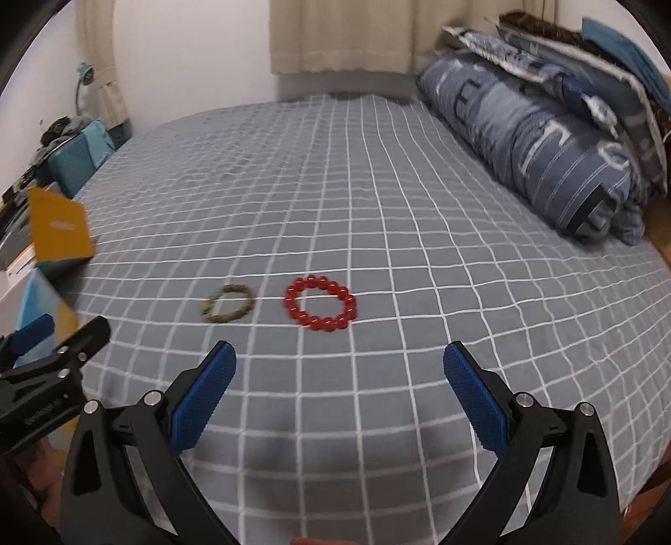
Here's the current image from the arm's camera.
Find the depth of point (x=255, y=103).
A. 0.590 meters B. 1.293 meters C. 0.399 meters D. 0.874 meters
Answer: D. 0.874 meters
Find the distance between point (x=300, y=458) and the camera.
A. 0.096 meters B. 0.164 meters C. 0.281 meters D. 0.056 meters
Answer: B. 0.164 meters
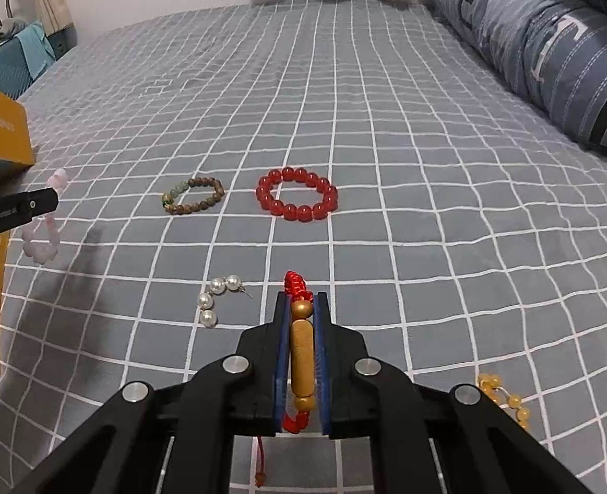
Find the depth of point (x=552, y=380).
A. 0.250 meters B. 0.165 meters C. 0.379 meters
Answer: B. 0.165 meters
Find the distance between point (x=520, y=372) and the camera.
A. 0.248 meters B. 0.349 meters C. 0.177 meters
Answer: C. 0.177 meters
